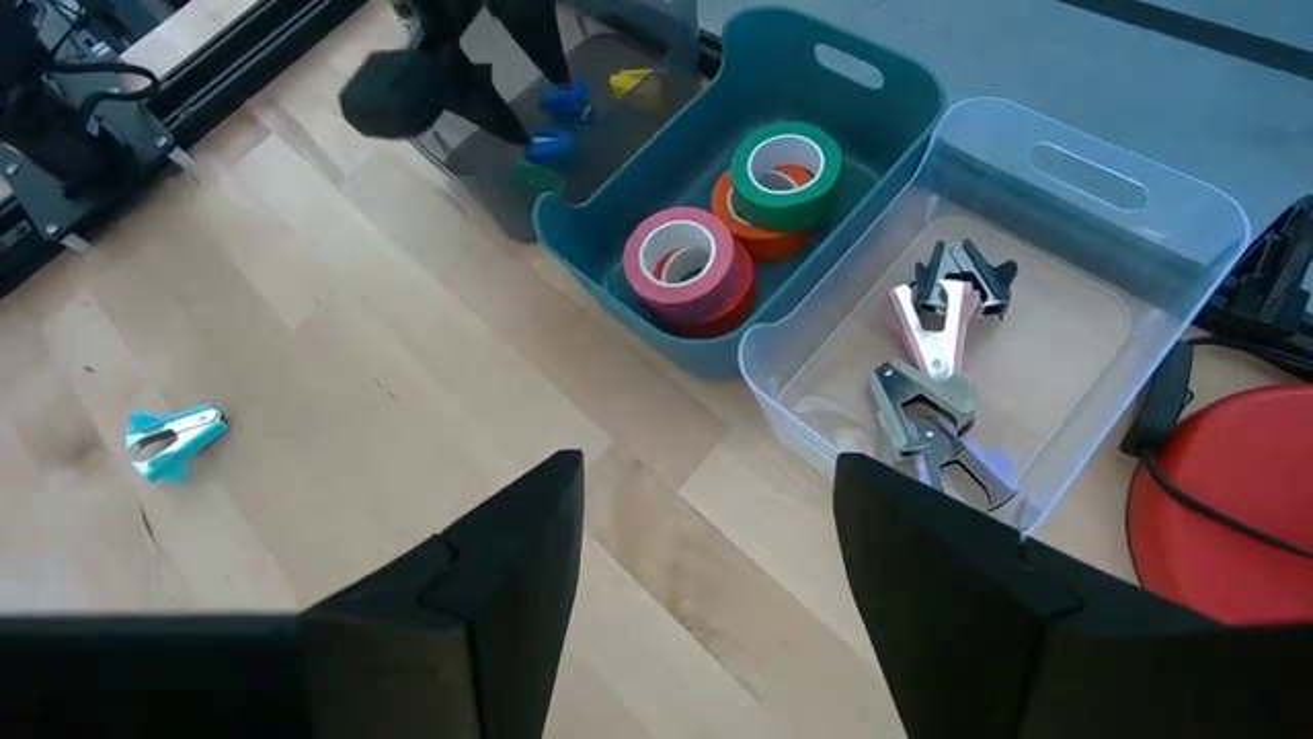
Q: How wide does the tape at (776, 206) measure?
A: About 59mm
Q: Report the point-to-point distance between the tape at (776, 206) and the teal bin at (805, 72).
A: About 100mm
